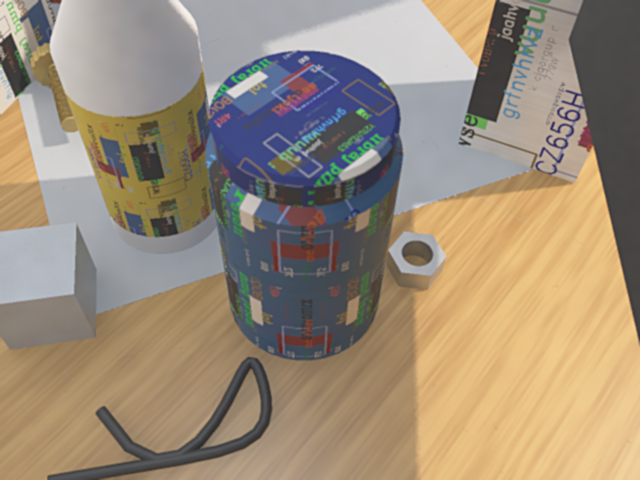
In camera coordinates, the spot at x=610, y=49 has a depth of 28 cm.
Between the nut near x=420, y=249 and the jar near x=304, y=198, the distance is 14 cm.
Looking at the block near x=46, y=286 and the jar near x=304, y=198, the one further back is the block.
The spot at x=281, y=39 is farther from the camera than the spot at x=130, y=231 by 12 cm.
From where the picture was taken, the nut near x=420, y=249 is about 36 cm away.
